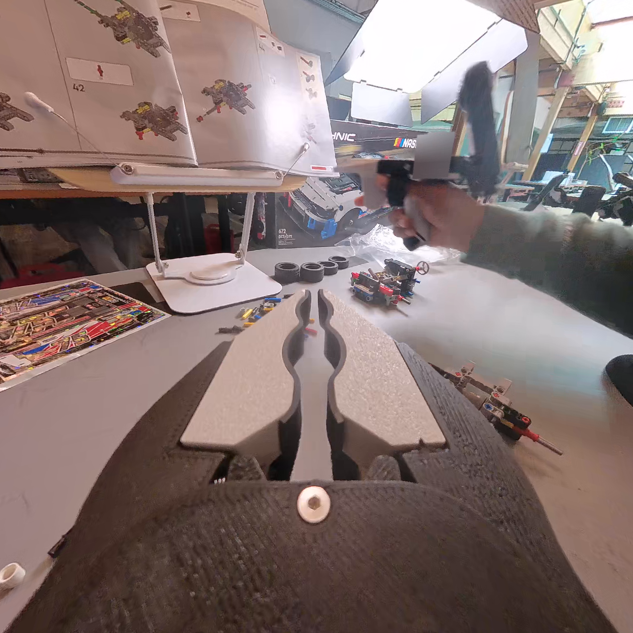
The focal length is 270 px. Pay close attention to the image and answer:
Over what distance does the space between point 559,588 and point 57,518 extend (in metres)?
0.232

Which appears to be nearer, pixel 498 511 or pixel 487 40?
pixel 498 511

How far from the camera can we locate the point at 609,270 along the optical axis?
286mm

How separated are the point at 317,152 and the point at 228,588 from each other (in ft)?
1.726

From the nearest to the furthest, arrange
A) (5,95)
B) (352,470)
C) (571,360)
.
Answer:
(352,470) < (5,95) < (571,360)

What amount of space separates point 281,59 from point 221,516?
558 mm

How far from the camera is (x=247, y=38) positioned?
0.369m

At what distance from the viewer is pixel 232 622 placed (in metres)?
0.038

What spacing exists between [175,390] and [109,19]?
422 mm

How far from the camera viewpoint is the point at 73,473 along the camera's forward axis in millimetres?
179

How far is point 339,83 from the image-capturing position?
589 mm

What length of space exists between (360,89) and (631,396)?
0.707m

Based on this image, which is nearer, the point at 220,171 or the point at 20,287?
the point at 220,171

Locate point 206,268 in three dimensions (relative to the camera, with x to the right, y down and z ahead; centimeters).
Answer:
(-18.9, -8.2, 47.1)

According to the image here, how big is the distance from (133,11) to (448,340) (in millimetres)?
509

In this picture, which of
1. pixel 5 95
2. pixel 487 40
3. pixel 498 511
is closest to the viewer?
pixel 498 511

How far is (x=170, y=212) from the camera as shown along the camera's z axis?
1425mm

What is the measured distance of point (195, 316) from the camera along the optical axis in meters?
0.360

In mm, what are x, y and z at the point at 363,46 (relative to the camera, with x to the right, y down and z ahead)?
(86, -502, 510)

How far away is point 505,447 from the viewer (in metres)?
0.064

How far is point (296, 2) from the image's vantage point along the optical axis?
3846mm

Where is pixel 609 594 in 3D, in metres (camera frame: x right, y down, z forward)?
(0.156, 0.148, 0.146)
